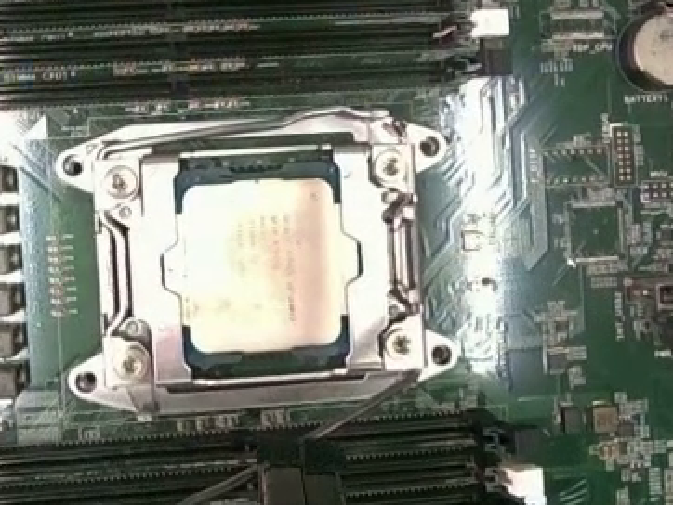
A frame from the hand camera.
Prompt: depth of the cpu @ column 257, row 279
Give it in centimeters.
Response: Around 18.9 centimeters.

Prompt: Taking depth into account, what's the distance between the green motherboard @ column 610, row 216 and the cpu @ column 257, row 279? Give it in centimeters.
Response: Around 10.0 centimeters.

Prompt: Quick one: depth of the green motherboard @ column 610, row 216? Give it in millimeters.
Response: Around 213 millimeters.

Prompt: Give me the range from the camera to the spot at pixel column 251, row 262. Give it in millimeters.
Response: Around 188 millimeters.

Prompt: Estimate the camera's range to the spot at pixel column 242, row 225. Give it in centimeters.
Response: Around 18.7 centimeters.

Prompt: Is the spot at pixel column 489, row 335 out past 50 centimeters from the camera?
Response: No.

